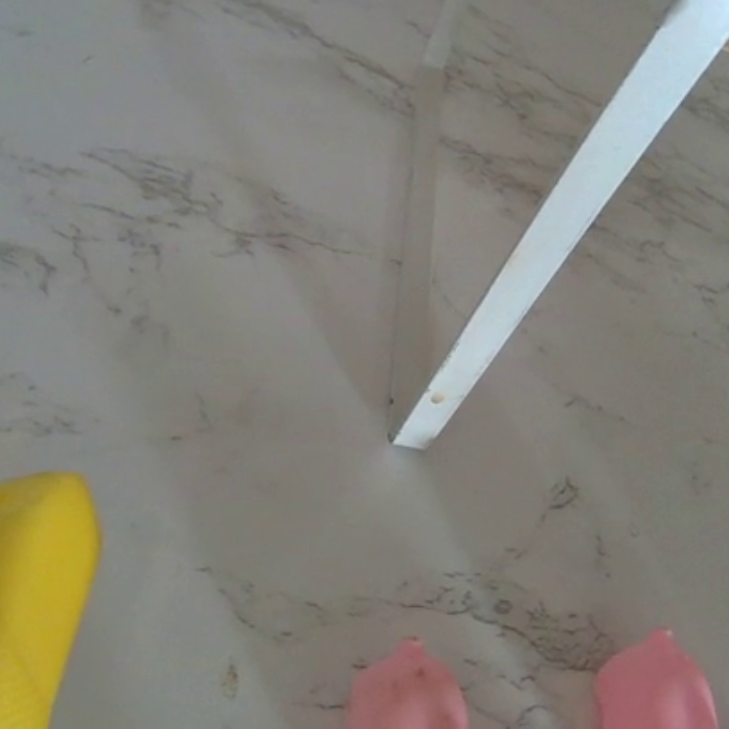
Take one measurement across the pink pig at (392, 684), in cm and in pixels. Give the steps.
Actual span ≈ 2.4 cm
Edge pixels: (354, 684), (456, 684)
Apparent span = 456 − 354 = 102 px
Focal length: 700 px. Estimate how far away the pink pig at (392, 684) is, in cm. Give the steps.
Distance from the camera = focal length × actual span ÷ apparent span = 700 × 2.4 ÷ 102 = 16.5 cm
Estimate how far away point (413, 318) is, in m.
0.253
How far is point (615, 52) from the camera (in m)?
0.419
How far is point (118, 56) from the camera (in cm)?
28.1
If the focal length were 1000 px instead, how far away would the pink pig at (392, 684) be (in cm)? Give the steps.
Distance from the camera = focal length × actual span ÷ apparent span = 1000 × 2.4 ÷ 102 = 23.5 cm
